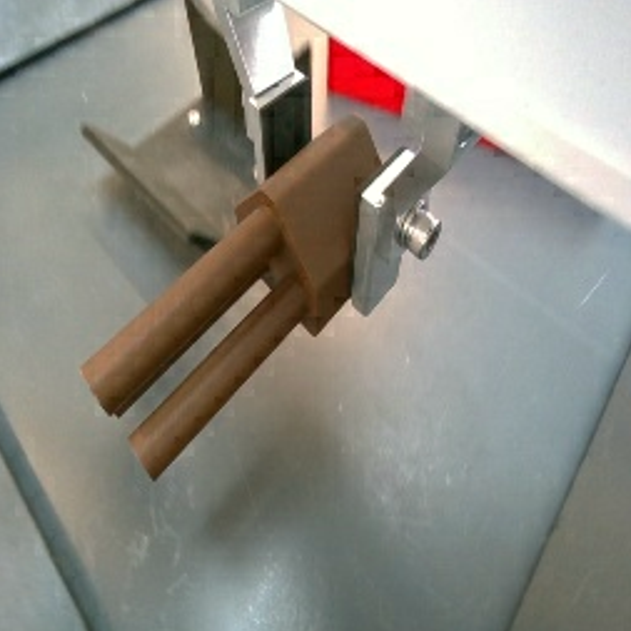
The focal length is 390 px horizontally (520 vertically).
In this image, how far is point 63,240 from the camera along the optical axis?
265 mm

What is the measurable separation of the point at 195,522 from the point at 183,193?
0.556 feet

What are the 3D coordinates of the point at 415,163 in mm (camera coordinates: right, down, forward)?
(27, -31, 105)

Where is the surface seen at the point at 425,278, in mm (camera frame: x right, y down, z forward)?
(69, -18, 245)

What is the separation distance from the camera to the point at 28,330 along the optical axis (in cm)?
23.3

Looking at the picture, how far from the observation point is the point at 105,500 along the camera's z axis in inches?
7.39

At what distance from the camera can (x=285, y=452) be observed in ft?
0.648

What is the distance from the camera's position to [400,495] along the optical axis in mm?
188

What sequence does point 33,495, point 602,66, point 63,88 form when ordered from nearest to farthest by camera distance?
point 602,66
point 33,495
point 63,88

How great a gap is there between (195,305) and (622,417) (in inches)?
7.96

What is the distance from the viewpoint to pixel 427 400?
20.9 centimetres

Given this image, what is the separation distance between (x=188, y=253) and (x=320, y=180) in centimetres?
16.6

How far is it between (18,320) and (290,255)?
214 millimetres

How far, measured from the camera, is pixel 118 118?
32.6 centimetres

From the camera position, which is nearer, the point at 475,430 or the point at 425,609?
the point at 425,609

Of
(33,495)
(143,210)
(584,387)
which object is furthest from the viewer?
(143,210)

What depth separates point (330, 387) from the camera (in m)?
0.213

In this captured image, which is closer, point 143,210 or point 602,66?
point 602,66

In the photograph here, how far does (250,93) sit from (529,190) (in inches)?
9.17

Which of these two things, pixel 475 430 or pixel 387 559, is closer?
pixel 387 559

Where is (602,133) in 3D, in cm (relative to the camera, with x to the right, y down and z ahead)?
(4.2, -2.0, 5.7)

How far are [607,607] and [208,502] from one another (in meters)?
0.164

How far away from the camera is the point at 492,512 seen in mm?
183
